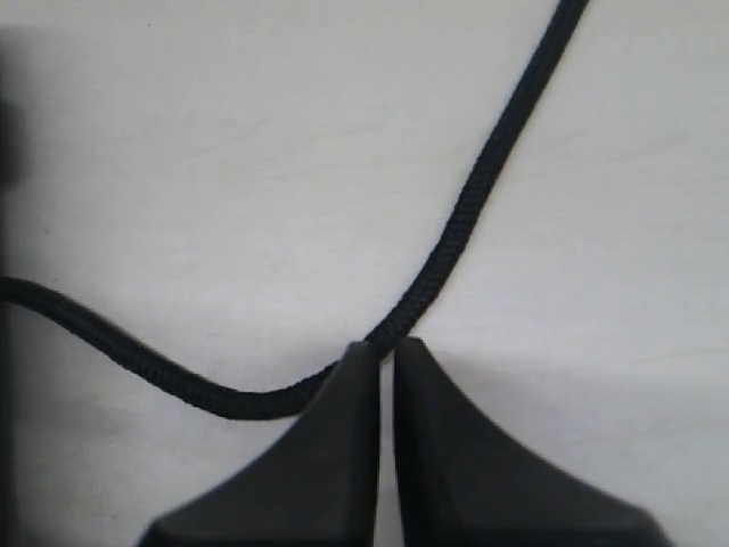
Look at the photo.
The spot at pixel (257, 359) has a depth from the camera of 6 inches.
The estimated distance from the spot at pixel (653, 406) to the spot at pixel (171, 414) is 5 inches.
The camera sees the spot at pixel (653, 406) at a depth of 5 inches.
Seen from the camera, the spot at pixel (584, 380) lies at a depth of 5 inches.
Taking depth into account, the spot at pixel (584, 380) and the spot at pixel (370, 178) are 3 inches apart.
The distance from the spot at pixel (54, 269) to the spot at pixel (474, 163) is 5 inches.
